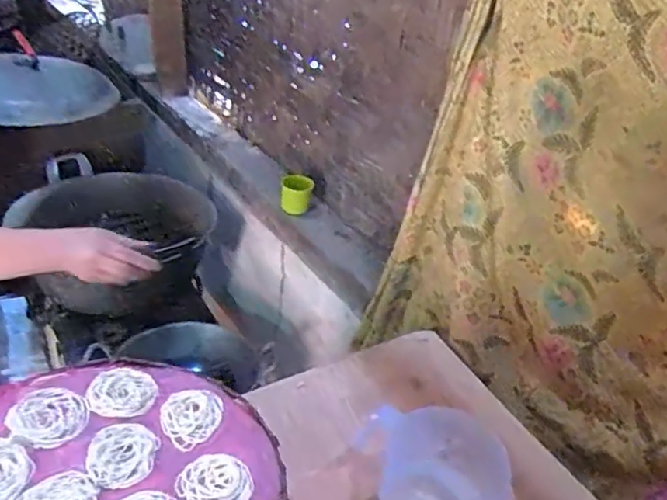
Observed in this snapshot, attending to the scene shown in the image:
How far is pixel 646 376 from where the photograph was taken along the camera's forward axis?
31.14 inches

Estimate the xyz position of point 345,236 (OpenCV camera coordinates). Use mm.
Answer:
(29, -32, 1437)

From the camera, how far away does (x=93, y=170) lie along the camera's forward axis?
182.0 centimetres

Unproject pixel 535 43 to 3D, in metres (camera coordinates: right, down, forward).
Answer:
(0.265, -0.271, 0.805)

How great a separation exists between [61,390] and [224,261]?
970mm

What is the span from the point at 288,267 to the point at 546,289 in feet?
2.567

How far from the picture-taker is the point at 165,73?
218.2 cm

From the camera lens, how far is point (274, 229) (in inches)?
61.57

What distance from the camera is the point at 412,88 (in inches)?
47.86

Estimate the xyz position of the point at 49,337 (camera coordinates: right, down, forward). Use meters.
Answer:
(-0.738, 0.227, 1.622)

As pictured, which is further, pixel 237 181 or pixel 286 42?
pixel 237 181

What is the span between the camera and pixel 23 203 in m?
1.730

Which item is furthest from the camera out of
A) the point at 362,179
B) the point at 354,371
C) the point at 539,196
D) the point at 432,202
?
the point at 362,179

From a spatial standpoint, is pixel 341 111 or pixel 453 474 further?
pixel 341 111

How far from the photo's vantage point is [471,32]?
0.913m

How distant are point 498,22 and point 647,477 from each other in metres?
0.642

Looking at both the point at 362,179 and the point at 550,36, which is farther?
the point at 362,179

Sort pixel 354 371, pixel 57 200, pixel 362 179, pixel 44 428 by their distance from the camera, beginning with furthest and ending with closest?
pixel 57 200 → pixel 362 179 → pixel 354 371 → pixel 44 428

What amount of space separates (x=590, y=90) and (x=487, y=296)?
0.357 m

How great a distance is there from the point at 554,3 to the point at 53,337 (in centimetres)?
141.7

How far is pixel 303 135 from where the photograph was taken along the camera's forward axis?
160.9 centimetres

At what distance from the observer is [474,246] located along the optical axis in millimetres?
964

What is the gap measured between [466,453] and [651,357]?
0.270 meters
